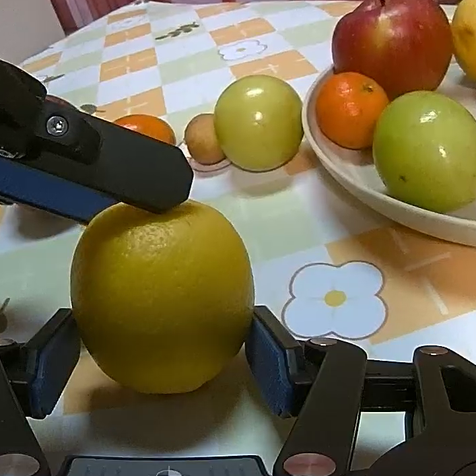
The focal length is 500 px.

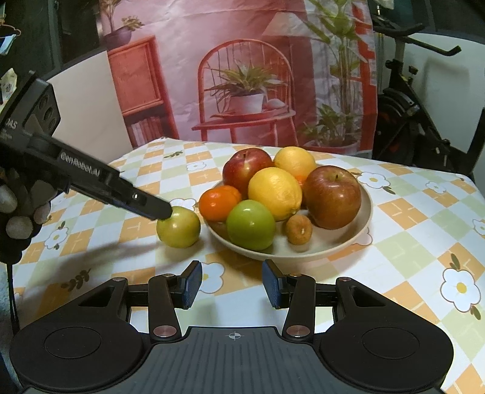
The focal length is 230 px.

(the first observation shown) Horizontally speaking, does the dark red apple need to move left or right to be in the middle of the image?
left
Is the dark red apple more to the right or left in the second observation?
right
